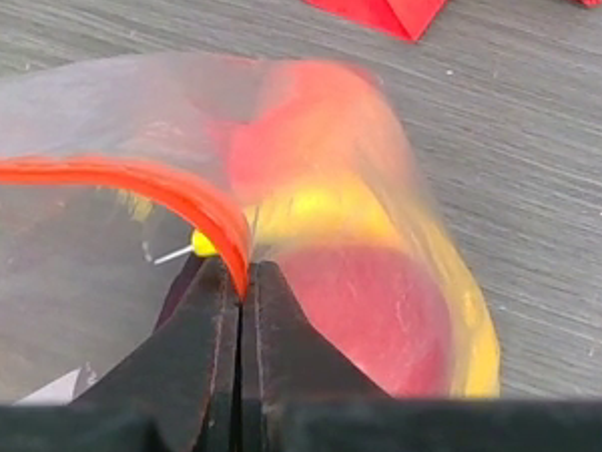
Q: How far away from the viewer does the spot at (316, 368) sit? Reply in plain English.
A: The estimated depth of the spot at (316, 368) from the camera is 3.7 in.
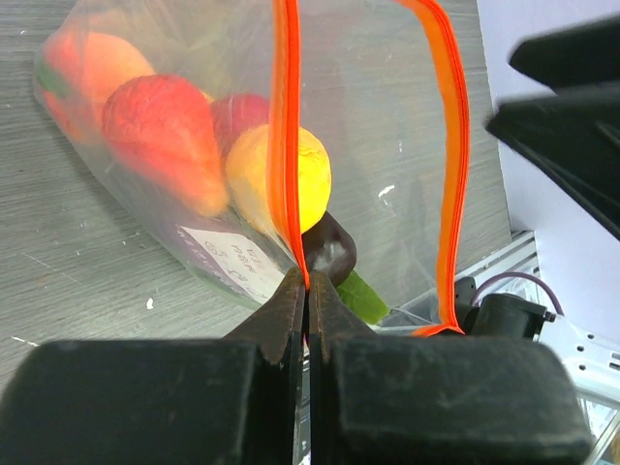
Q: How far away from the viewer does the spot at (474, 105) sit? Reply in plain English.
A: The estimated depth of the spot at (474, 105) from the camera is 23.7 in.
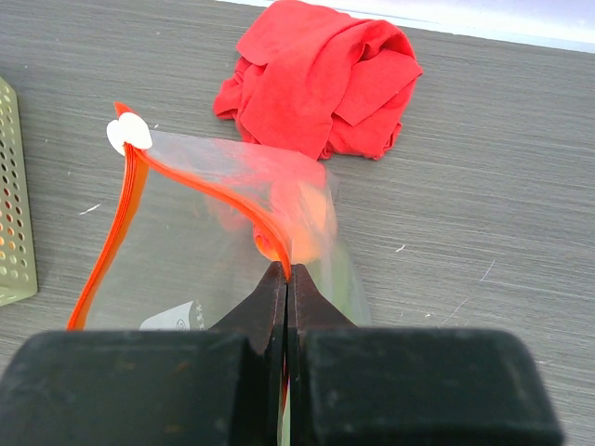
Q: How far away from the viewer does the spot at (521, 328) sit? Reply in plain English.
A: The estimated depth of the spot at (521, 328) from the camera is 14.2 in.
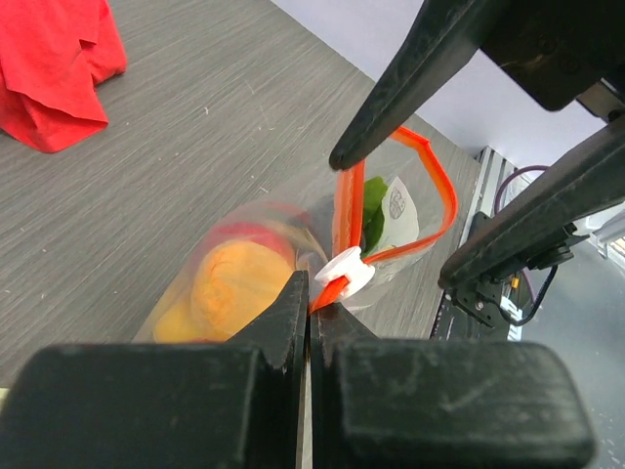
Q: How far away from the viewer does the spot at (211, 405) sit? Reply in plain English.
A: The estimated depth of the spot at (211, 405) from the camera is 1.2 in.
